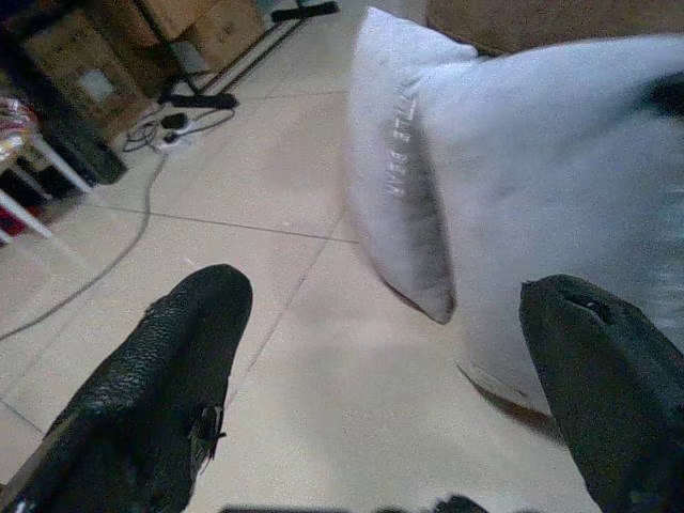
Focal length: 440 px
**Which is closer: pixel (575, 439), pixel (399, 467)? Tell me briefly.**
Pixel (575, 439) sits closer.

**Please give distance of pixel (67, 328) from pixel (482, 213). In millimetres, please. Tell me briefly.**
Roughly 1039 mm in a straight line.

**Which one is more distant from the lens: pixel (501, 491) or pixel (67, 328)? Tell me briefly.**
Pixel (67, 328) is the farther one.

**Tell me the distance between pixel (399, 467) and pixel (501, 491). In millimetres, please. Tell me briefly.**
Somewhere around 132 mm.

